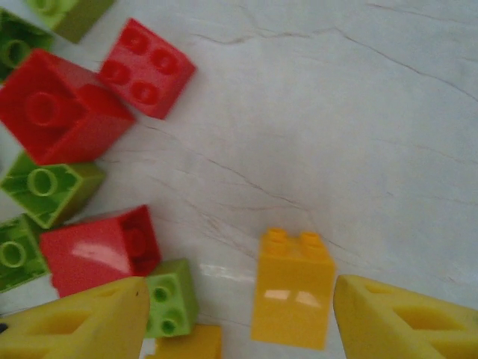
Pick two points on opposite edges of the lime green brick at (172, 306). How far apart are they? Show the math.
Physical size: about 3.5 cm
Opposite edges: (172, 260), (172, 336)
Size in pixels = 336 - 260 = 76 px
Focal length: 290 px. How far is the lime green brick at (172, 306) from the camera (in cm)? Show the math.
Distance from the camera = focal length * physical size / size in pixels = 290 * 3.5 / 76 = 13.4 cm
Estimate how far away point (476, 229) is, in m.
0.14
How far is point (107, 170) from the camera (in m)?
0.15
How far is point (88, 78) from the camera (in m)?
0.13
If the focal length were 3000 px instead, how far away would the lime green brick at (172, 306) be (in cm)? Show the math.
Distance from the camera = focal length * physical size / size in pixels = 3000 * 3.5 / 76 = 138.2 cm
